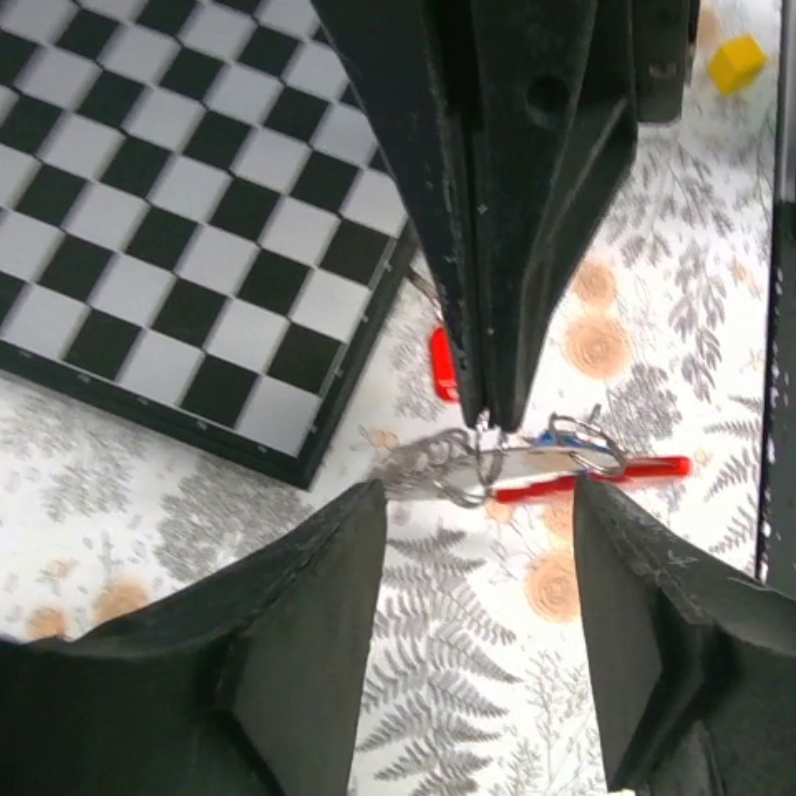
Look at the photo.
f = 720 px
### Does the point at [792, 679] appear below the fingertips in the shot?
yes

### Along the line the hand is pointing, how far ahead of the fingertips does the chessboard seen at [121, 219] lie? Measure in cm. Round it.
roughly 27 cm

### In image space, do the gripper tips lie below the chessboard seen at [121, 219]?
yes

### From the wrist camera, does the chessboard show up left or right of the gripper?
left

